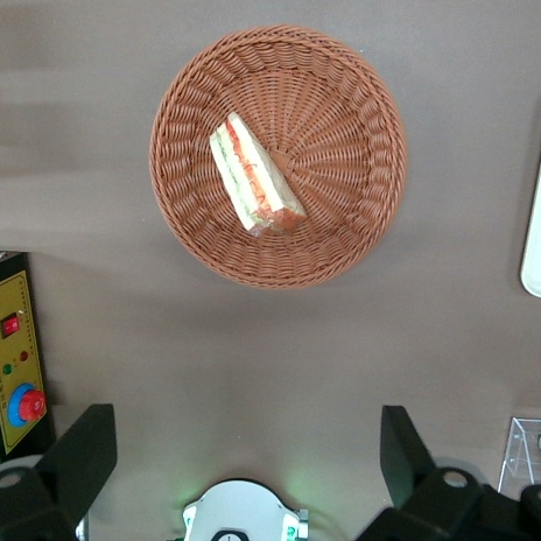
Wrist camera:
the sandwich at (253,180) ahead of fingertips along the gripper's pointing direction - 33cm.
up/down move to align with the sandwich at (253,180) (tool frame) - 9cm up.
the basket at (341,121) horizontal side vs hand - Right.
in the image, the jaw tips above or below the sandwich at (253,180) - Below.
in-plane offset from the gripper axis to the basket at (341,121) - 8cm right, 16cm up.
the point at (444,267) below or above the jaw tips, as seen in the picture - Above.
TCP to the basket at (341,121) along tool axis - 40cm.
